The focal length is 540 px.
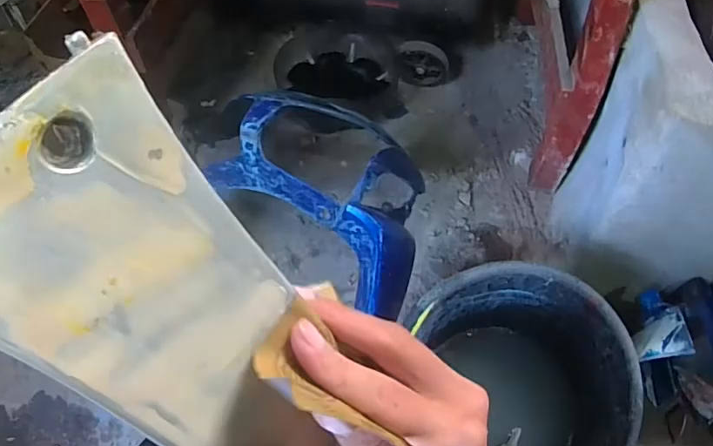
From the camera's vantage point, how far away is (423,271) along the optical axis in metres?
0.93

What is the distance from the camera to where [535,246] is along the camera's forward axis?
0.93 m

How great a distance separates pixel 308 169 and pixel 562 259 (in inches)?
20.11

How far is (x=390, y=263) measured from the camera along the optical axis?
693 mm

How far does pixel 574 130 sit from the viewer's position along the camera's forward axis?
78.5 cm

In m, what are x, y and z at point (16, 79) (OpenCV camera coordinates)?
(-0.893, -0.407, 1.201)

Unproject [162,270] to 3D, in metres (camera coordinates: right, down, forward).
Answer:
(-0.058, 0.015, 0.154)

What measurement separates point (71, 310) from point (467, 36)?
3.421ft

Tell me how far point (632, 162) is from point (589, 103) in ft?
0.51

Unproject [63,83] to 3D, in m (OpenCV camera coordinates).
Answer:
(-0.077, -0.039, 0.125)

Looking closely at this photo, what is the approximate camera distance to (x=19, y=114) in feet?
0.39

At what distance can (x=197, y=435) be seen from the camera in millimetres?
170

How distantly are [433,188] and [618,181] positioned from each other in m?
0.41

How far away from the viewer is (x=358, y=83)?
3.605 feet

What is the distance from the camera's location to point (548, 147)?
834mm

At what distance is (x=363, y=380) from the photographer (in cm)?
19.9
